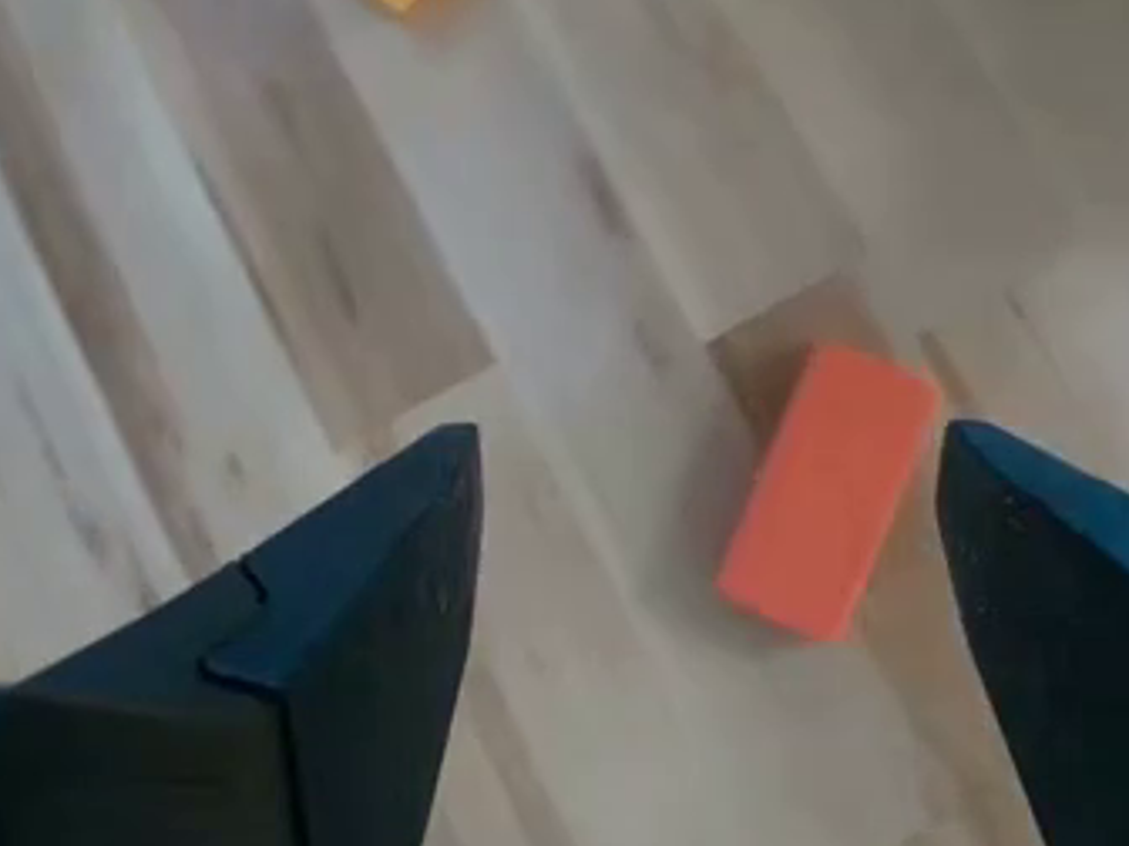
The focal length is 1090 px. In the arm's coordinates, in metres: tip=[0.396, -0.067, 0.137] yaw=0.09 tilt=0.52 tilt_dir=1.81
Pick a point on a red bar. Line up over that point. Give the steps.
Red bar: at (828, 485)
Spot straight below the gripper: (716, 458)
Offset right in the image: about 0.025 m
Offset up in the image: about -0.005 m
Image right, in the arm's axes = (cos(yaw), sin(yaw)) = (cos(0.09), sin(0.09)) = (0.996, 0.090)
Image up, in the arm's axes = (-sin(yaw), cos(yaw)) = (-0.090, 0.996)
Move = offset right * image right + offset up * image up = 0.025 * (0.996, 0.090) + (-0.005) * (-0.090, 0.996) = (0.025, -0.003) m
Target = tip + move = (0.396, -0.067) + (0.025, -0.003) = (0.421, -0.070) m
Distance to move = sqrt(0.025^2 + (-0.003)^2) = 0.025 m
Lined up before the move (within 0.02 m)? 0.025 >= 0.02, so no
